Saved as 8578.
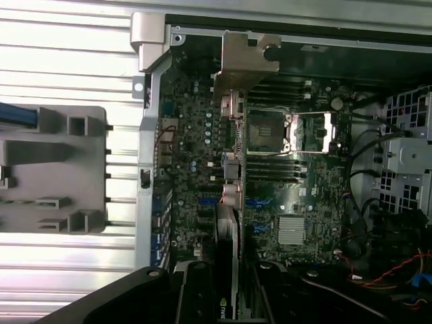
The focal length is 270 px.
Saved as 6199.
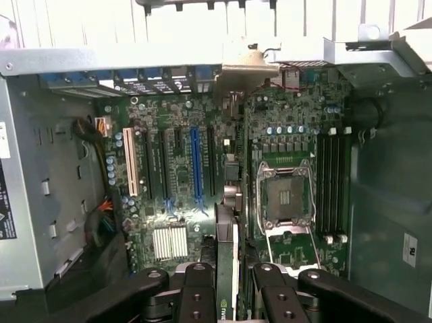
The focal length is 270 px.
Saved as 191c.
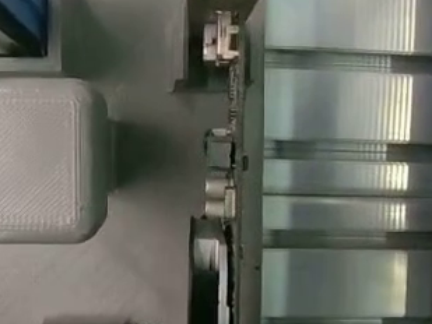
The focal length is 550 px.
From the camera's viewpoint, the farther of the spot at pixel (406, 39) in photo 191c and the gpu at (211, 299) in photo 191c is the spot at pixel (406, 39) in photo 191c.
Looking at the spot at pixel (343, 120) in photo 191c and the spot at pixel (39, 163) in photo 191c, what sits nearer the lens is the spot at pixel (39, 163) in photo 191c.
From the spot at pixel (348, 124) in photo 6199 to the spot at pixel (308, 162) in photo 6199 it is 71 mm.
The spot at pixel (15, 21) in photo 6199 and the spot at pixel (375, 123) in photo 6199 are 448 mm apart.
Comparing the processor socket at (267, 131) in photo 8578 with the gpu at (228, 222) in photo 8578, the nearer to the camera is the gpu.
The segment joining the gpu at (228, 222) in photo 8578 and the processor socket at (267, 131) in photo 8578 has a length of 304 mm.
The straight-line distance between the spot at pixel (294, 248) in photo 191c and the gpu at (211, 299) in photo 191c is 94 mm.
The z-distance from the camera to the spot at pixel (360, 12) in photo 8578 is 432 mm.
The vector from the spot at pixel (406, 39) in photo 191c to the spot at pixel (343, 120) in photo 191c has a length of 46 mm.
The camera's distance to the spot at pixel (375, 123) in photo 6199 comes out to 299 mm.
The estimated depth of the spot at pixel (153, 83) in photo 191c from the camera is 235 mm.
